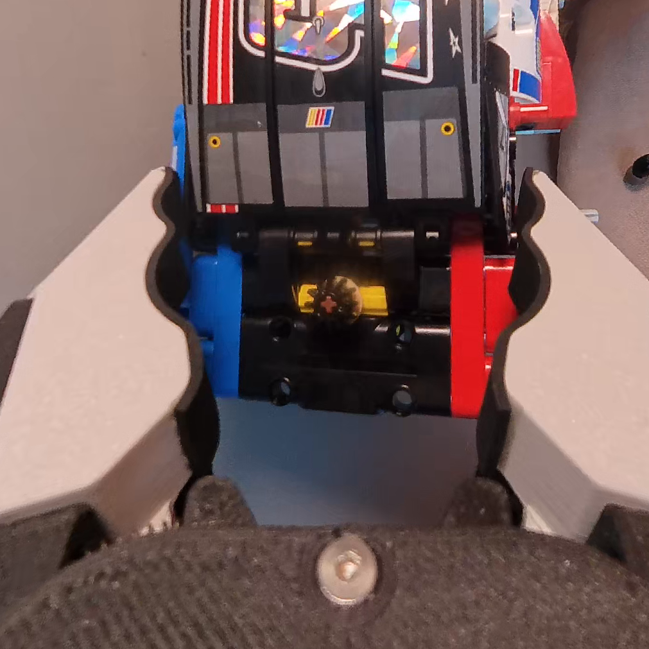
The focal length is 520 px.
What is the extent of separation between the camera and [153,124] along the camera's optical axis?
174 mm

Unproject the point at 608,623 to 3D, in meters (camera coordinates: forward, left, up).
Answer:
(0.052, -0.026, -0.026)

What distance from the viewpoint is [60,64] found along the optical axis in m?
0.15

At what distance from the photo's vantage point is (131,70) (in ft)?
0.55

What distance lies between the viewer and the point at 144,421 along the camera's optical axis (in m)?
0.07

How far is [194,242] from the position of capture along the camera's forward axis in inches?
5.42

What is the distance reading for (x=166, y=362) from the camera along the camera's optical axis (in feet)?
0.26

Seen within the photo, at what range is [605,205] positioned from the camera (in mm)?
304

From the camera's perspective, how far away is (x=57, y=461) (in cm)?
7.0

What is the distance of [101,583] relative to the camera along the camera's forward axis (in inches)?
2.23
